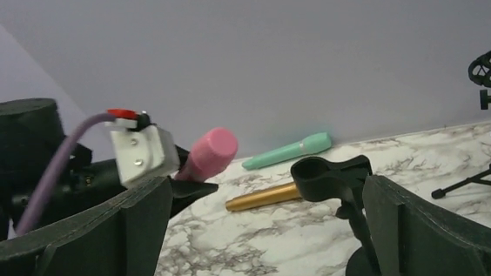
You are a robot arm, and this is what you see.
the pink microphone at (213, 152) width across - 4.7 cm.
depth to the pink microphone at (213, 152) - 36.3 cm.
